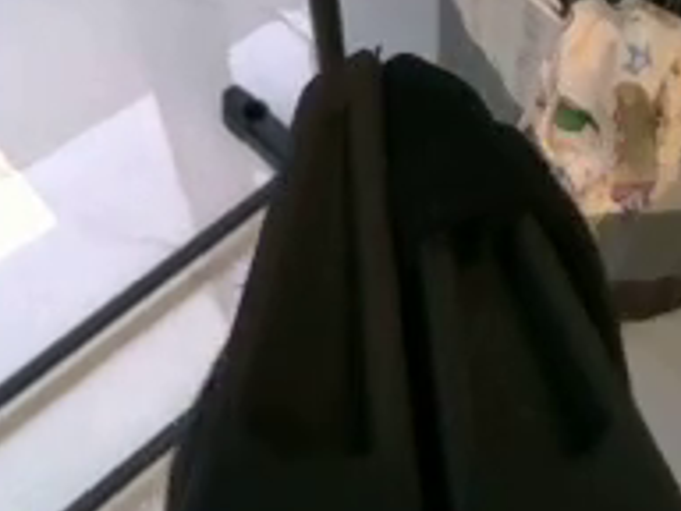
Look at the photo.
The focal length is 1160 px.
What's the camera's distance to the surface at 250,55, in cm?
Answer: Roughly 129.4 cm.
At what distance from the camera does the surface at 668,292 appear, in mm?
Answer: Estimated at 1042 mm.
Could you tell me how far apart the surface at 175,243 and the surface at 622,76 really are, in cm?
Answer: Approximately 62.2 cm.
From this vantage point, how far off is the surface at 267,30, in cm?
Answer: Depth: 131.4 cm.
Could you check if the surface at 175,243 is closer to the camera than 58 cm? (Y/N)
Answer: N
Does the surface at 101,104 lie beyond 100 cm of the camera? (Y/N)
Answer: Y
